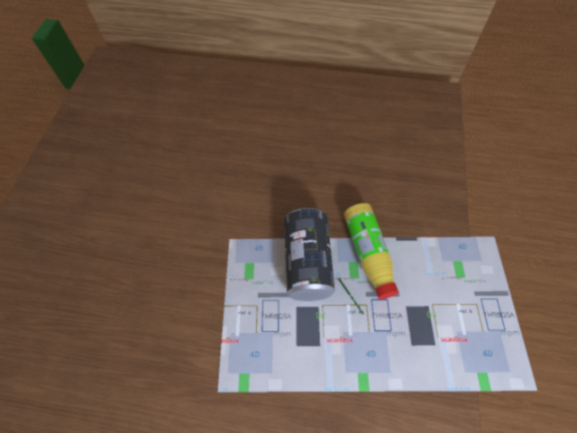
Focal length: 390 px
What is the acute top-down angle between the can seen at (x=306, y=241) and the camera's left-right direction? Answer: 88 degrees.
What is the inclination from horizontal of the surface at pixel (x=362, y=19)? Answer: 90 degrees.
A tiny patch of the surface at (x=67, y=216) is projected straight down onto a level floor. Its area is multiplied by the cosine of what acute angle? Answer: 0 degrees.
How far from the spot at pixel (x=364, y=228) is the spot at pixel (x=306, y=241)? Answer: 9 centimetres.
